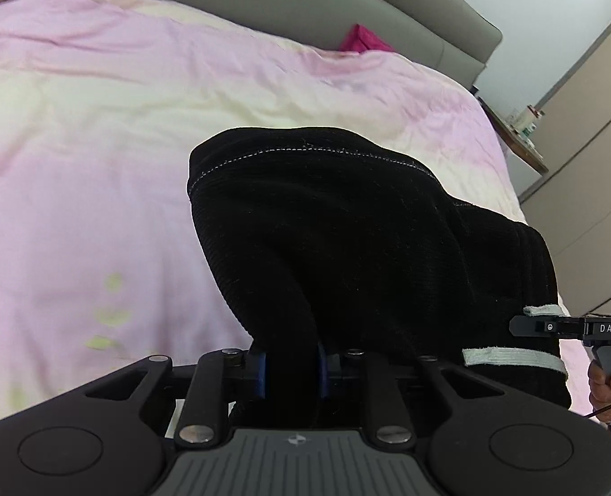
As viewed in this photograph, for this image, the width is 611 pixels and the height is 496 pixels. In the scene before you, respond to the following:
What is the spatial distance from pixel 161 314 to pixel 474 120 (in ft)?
3.488

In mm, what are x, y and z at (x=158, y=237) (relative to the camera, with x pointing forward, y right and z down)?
(330, -156, -12)

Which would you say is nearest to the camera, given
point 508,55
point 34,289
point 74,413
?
point 74,413

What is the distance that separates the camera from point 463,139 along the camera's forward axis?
851mm

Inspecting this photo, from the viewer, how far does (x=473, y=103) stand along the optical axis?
994mm

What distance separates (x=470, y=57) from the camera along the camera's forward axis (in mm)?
1103

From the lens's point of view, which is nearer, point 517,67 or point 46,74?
point 46,74

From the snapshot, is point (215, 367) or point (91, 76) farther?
point (91, 76)

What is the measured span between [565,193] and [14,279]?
2389 mm

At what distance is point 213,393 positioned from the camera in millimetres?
75

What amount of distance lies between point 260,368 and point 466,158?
89.4 centimetres

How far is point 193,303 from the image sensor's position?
1.044ft

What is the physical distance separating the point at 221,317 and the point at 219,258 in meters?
0.225

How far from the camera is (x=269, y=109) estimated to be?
1.693 ft

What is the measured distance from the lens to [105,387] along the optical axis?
72 millimetres

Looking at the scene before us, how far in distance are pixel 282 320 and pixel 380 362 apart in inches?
1.47

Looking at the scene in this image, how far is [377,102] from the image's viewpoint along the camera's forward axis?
642mm

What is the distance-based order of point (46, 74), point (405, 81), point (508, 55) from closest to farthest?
point (46, 74)
point (405, 81)
point (508, 55)

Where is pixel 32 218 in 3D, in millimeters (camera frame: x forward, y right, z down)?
(254, -277, -32)

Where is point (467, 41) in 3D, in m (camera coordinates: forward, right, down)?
(1.059, 0.666, -0.847)

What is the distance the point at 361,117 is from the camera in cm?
60.7

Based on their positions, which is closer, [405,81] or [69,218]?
[69,218]

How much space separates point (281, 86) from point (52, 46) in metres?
0.434
